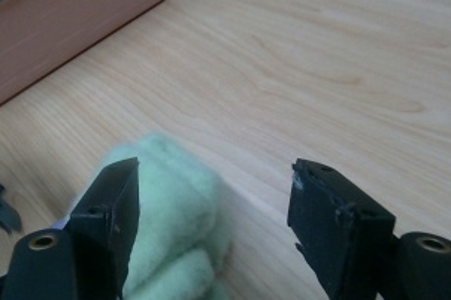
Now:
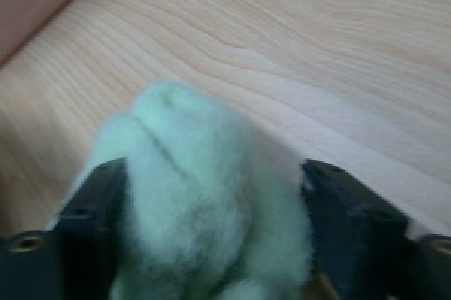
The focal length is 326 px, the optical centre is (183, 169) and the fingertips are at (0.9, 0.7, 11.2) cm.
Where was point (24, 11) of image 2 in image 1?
[27, 67]
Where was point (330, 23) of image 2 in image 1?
[248, 109]
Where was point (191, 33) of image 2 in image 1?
[160, 103]
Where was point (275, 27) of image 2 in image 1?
[215, 107]
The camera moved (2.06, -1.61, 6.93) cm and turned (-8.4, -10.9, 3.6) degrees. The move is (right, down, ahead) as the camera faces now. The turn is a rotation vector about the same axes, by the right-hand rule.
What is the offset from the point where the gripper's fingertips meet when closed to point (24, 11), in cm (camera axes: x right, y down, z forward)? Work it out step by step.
In image 1: (27, 67)
Lens distortion: small
Corrected for the turn = (27, 67) rotated by (8.4, 10.9, -3.6) degrees = (84, 29)
Shift in x = 84 - 24 = 60 px
Pixels from centre = 84 - 183 = -99 px
Depth = (focal length · move right - pixels from centre · move ahead) / shift = (326 · 2.06 - (-99) · 6.93) / 60 = (671.56 - (-686.07)) / 60 = 1357.63 / 60 = 22.6 cm
Right of the camera ≈ -11.2 cm
Down from the camera ≈ -11.2 cm
From the fingertips = (right, down, depth) - fingertips = (-11.2, -11.2, 22.6) - (0.9, 0.7, 11.2) = (-12.1, -11.9, 11.4) cm
Between the fingers? no
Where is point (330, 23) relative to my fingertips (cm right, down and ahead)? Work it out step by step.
In image 1: (248, 109)
Lens distortion: small
Corrected for the turn = (248, 109) rotated by (8.4, 10.9, -3.6) degrees = (314, 46)
Shift in y = 46 - 23 = 23 px
Pixels from centre = 46 - 169 = -123 px
Depth = (focal length · move down - pixels from centre · move ahead) / shift = (326 · (-1.61) - (-123) · 6.93) / 23 = (-524.86 - (-852.39)) / 23 = 327.53 / 23 = 14.2 cm
Right of the camera ≈ 6.5 cm
Down from the camera ≈ -6.5 cm
From the fingertips = (right, down, depth) - fingertips = (6.5, -6.5, 14.2) - (0.9, 0.7, 11.2) = (5.6, -7.2, 3.0) cm
Between the fingers? no
